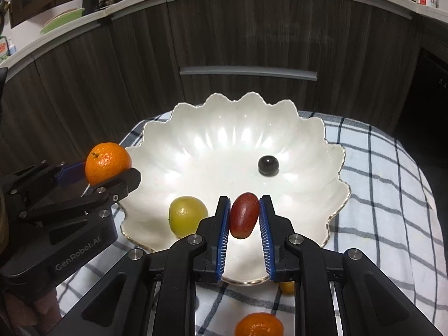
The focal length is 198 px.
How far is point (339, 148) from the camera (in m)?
0.222
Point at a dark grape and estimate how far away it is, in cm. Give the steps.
Pixel: (268, 165)
Edges: (258, 166), (278, 166)
Size in the image = 278 - 258 = 20 px
True size: about 2.9 cm
Depth = focal length * true size / size in the image = 198 * 2.9 / 20 = 28.7 cm
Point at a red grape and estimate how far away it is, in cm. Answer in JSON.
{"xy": [244, 215], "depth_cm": 10.3}
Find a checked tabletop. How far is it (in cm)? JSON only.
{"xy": [386, 184], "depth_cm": 24.6}
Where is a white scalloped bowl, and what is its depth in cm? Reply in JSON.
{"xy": [235, 133], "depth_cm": 32.7}
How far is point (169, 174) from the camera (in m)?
0.278
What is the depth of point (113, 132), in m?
0.902
